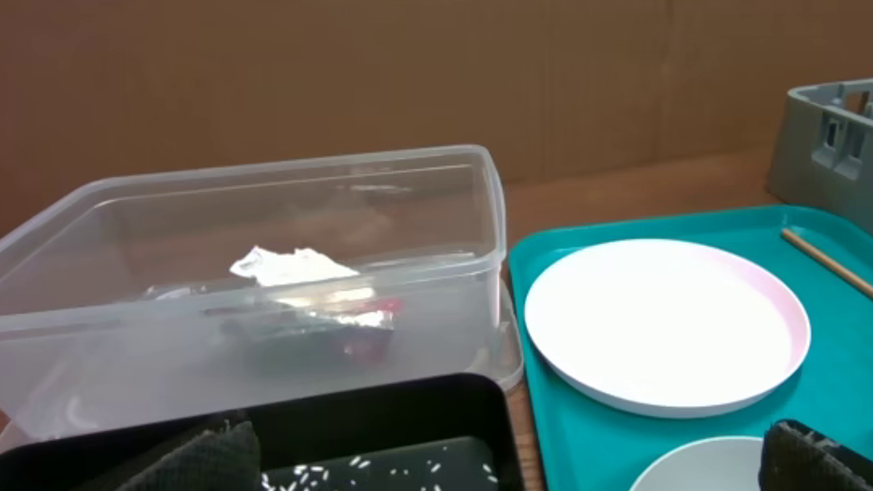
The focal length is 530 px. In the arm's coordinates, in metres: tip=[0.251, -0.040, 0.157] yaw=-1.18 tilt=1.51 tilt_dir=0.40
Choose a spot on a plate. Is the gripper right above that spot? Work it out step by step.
Plate: pixel (667, 325)
Where the gripper would land: below the image
Offset right in the image: about 0.100 m
Offset up in the image: about 0.232 m
Image right, in the arm's axes = (cos(yaw), sin(yaw)) = (cos(-1.18), sin(-1.18)) = (0.381, -0.925)
Image up, in the arm's axes = (-sin(yaw), cos(yaw)) = (0.925, 0.381)
Move = offset right * image right + offset up * image up = 0.100 * (0.381, -0.925) + 0.232 * (0.925, 0.381) = (0.253, -0.004) m
Target = tip + move = (0.251, -0.040) + (0.253, -0.004) = (0.504, -0.044) m
Distance to move = sqrt(0.253^2 + (-0.004)^2) = 0.253 m
Lined up (within 0.02 m)? 0.253 >= 0.02, so no
